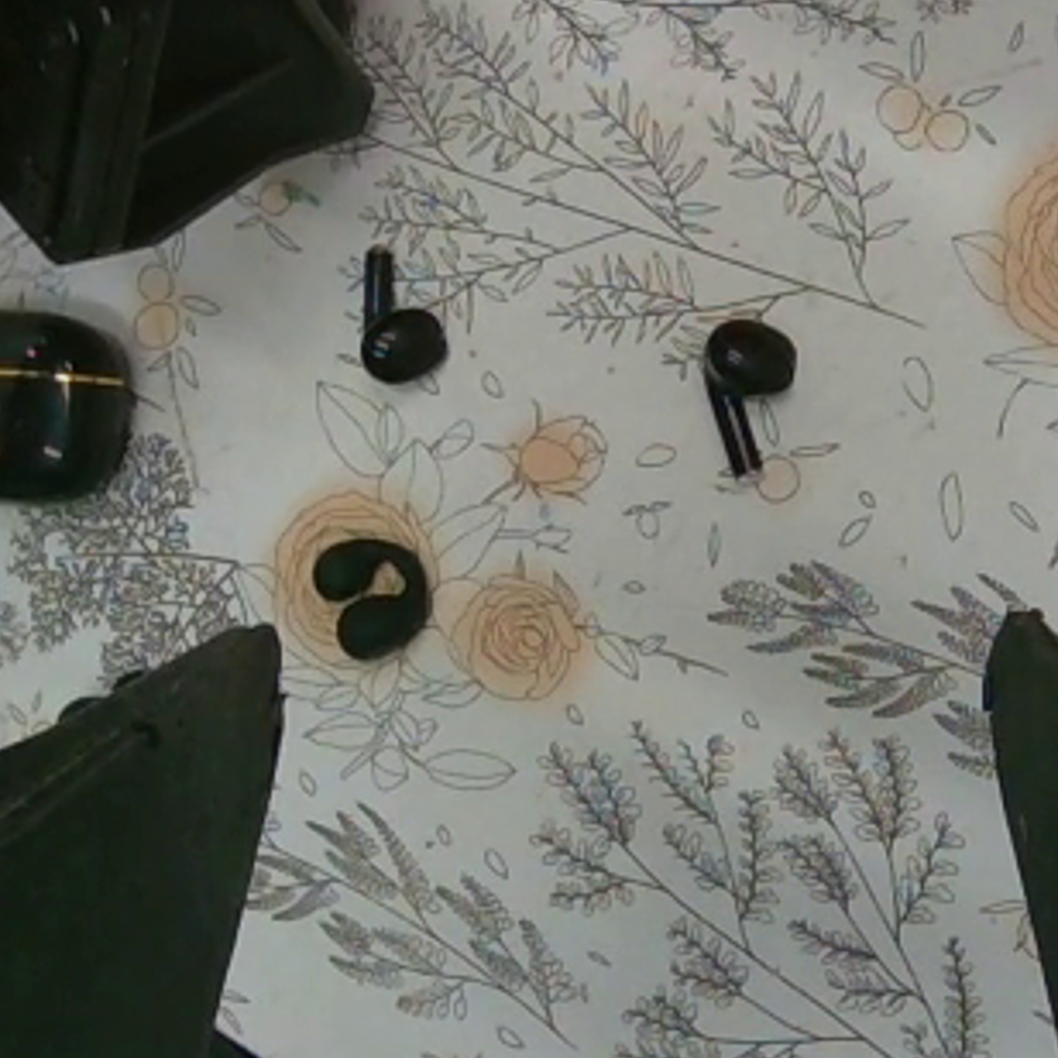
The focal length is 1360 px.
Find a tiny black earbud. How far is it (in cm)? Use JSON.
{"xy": [750, 355], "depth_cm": 26.4}
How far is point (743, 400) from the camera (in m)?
0.274
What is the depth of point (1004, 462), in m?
0.259
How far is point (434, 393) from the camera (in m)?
0.294
